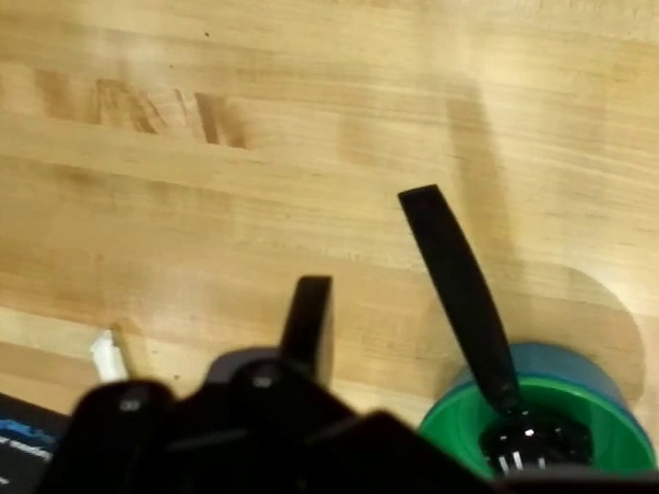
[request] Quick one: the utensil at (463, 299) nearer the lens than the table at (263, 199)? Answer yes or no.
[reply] Yes.
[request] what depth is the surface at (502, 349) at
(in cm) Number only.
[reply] 30.4
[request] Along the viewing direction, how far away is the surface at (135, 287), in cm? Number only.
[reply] 43.9
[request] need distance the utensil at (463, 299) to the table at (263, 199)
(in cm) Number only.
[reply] 14.2
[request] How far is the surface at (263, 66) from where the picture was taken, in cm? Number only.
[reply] 35.6
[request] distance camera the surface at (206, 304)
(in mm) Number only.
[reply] 428
